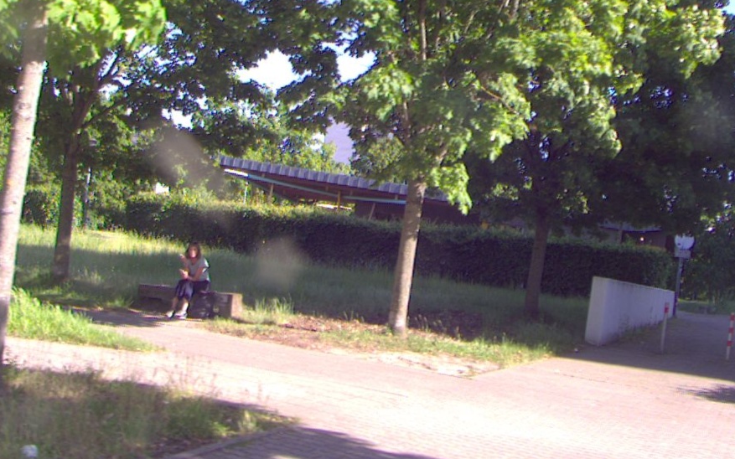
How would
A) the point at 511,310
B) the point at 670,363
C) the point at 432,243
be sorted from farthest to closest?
the point at 432,243 → the point at 511,310 → the point at 670,363

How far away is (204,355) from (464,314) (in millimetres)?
10902

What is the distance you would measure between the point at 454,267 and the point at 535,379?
57.8 feet

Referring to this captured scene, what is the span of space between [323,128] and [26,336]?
6.01m

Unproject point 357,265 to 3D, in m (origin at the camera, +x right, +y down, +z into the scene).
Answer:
(-0.37, 1.29, 30.29)

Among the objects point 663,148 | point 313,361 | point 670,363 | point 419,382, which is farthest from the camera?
point 663,148

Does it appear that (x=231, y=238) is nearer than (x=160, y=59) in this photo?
No

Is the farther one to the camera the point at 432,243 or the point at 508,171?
the point at 432,243

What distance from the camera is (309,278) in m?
24.8

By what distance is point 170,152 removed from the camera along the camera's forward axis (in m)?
16.2

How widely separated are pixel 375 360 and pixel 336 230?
1920cm

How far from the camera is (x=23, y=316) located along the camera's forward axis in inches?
396

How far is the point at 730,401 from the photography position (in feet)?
35.1

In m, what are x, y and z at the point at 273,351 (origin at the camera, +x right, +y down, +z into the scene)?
(-1.24, 1.56, 10.87)

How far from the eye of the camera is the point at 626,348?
56.2 feet

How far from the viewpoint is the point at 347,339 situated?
41.2 ft

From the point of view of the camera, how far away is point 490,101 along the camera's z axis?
1347 centimetres

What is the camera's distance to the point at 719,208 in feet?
61.4

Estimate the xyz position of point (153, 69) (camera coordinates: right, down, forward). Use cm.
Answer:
(-435, -311, 1705)

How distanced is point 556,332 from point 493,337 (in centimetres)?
131

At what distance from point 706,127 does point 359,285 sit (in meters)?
11.2

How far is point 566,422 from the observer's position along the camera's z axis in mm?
8155

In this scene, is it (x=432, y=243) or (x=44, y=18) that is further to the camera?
(x=432, y=243)
